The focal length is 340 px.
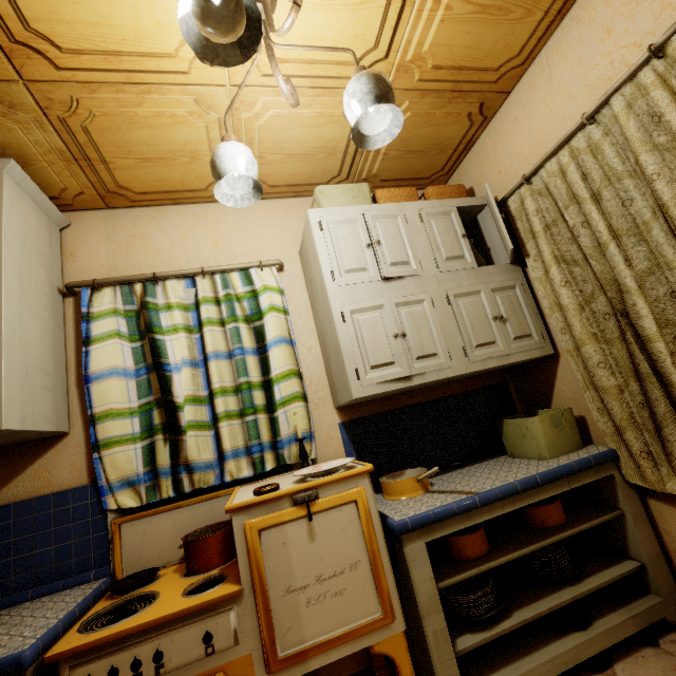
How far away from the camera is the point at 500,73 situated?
75.7 inches

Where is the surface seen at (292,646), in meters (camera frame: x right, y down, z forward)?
(-0.17, 1.12, 1.23)

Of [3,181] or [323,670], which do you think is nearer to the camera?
[3,181]

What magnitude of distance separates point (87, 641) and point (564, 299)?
2493 mm

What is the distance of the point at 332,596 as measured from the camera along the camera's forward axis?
1297mm

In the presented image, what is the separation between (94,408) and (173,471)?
544mm

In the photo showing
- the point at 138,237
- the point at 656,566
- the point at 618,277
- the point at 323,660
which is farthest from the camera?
the point at 138,237

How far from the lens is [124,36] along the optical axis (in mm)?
1357

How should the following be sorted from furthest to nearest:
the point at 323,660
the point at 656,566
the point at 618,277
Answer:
the point at 656,566, the point at 618,277, the point at 323,660

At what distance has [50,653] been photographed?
1.09 meters

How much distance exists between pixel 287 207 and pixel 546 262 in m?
1.74

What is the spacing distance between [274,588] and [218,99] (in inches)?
86.7

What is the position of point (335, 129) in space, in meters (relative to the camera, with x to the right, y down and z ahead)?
(-0.02, -1.25, 2.03)

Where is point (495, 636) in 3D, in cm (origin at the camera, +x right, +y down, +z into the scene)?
(66, 125, 142)

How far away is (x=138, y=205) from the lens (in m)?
2.24

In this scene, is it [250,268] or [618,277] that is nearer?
[618,277]

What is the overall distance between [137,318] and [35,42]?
4.12 feet

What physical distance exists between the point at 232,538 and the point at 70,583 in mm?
804

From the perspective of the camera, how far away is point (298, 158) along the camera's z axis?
218 centimetres

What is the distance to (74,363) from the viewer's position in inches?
75.4

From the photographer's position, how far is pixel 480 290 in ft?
6.68

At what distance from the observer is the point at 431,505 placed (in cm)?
153

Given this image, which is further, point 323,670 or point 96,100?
point 323,670
